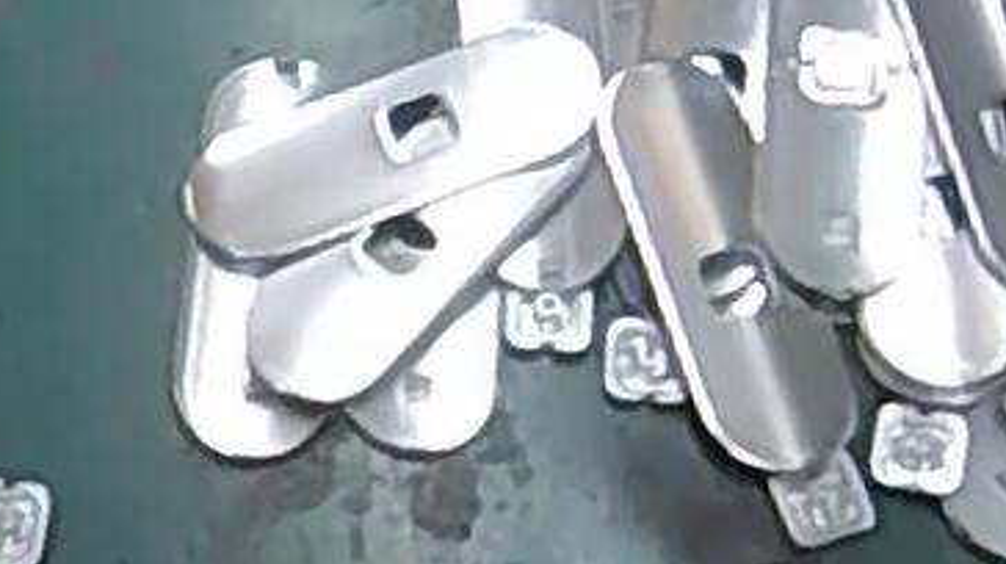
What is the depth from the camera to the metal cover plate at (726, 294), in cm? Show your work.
Edges: (644, 61), (805, 476)
Physical size across the line of sight ≈ 5.2 cm
Size in the image = √((805 − 644)² + (476 − 61)²) = 445 px
Focal length ≈ 2020 px
Distance from the camera = focal length × physical size / size in the image = 2020 × 5.2 / 445 = 23.6 cm
